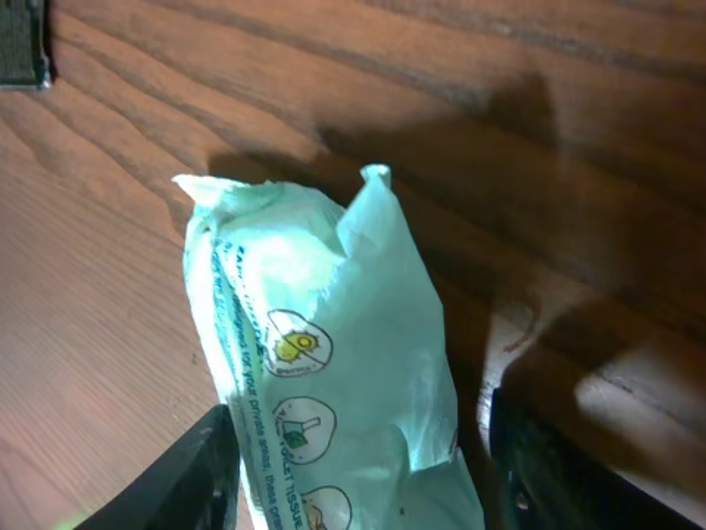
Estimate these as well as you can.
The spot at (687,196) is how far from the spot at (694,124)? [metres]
0.011 meters.

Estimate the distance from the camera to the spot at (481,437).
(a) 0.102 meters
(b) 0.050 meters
a

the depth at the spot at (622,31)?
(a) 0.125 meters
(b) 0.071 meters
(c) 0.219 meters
b

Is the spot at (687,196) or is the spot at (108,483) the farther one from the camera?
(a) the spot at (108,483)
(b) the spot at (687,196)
a

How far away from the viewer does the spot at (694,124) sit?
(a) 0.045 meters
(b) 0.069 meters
b

